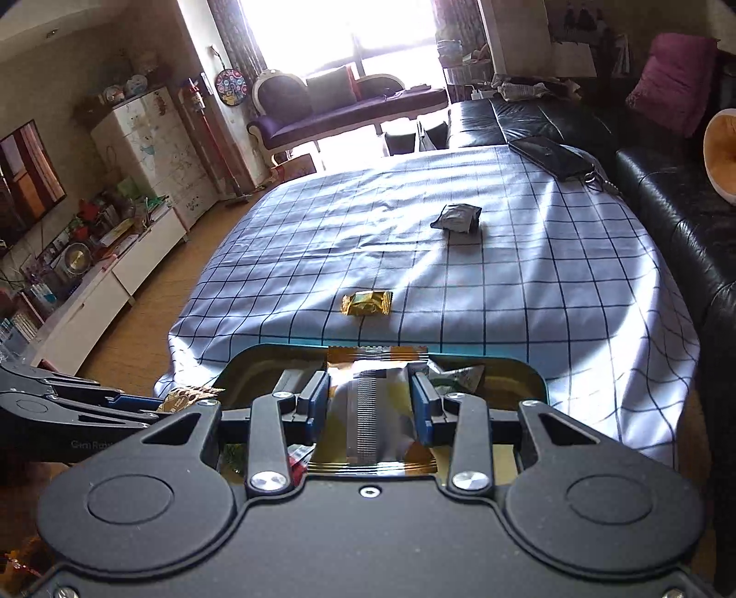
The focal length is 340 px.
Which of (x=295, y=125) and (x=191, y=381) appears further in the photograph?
(x=295, y=125)

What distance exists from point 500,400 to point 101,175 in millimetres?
3111

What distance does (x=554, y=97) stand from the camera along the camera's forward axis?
150.2 cm

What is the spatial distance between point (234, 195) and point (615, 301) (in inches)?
118.54

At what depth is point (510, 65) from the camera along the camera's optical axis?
66.73 inches

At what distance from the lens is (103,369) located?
148.6 cm

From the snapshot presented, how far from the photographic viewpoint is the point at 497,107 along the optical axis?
1.636 m

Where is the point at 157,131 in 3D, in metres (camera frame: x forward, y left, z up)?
(2.135, 1.728, 1.360)

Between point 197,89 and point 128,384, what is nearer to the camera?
point 128,384

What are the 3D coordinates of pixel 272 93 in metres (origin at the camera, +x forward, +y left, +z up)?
(2.584, 0.885, 1.846)

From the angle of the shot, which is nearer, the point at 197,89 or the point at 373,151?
the point at 197,89

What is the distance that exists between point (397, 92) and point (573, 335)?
2.938m

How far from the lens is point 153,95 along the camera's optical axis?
202.3 cm

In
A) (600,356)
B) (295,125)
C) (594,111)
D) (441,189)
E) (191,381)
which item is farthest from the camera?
(295,125)

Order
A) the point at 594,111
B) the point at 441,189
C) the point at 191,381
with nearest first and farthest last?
the point at 191,381, the point at 441,189, the point at 594,111

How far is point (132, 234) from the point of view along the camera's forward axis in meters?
1.979

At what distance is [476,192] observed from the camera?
475 millimetres

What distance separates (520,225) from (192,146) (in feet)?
9.865

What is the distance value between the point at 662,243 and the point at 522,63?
164.4 centimetres

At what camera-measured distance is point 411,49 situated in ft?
8.020

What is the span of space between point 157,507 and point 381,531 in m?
0.038

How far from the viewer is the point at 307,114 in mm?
2707

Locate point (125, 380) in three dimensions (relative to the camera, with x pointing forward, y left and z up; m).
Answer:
(1.367, 1.231, -0.403)
